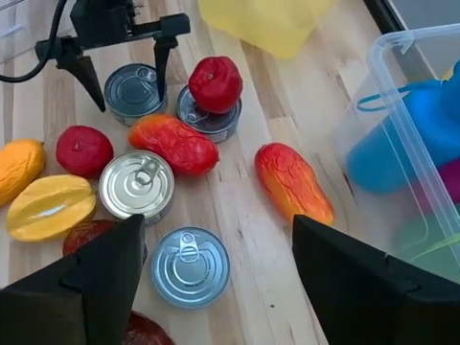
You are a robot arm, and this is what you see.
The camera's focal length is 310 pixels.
Q1. Using pixel coordinates with the origin at the top-left corner, does the blue bottle at 451,104 have a larger x value than the wrinkled orange-red mango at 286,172?
A1. Yes

Q2. Sweeping your gaze up the frame from its lower edge, which would you notice first, the wrinkled orange-red mango or the blue bottle at 451,104?
A2. The wrinkled orange-red mango

Q3. If the camera were rotated 180 degrees about its viewing axis, would the blue bottle at 451,104 appear to the right of the gripper?
A3. No

